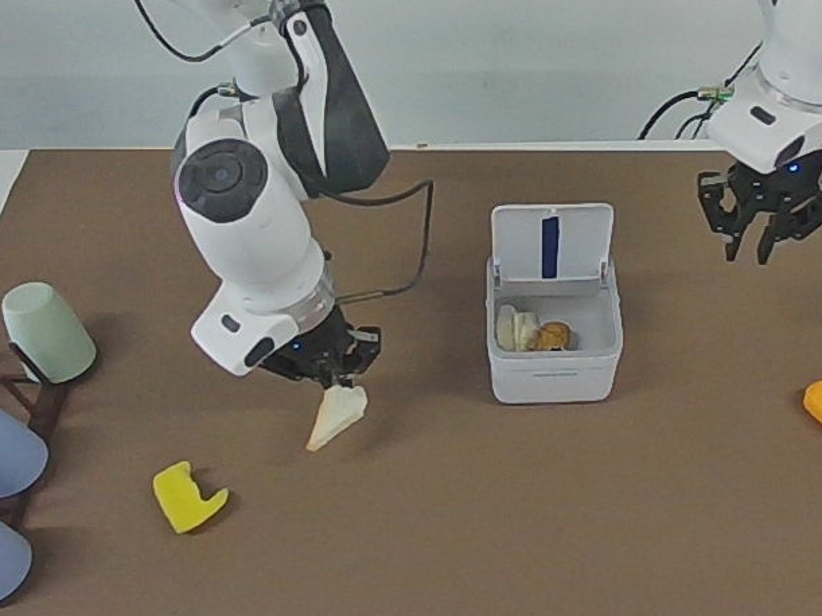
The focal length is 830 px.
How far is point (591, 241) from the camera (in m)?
0.944
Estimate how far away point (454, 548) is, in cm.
88.7
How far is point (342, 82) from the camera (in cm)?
68.0
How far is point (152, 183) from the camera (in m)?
1.190
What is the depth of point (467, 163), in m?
1.228
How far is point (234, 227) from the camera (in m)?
0.604
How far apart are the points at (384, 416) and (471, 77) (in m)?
1.151
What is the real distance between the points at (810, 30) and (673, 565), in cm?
55.7
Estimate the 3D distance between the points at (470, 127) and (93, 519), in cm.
136.7
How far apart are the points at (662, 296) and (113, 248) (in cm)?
74.3
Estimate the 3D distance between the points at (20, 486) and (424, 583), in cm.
44.9
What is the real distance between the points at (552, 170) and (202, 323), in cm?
63.8
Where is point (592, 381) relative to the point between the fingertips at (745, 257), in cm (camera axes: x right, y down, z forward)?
-14.9, 13.6, 10.4
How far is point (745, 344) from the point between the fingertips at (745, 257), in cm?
23.5
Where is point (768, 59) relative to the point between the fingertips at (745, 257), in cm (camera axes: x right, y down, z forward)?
-3.1, -14.4, -19.3
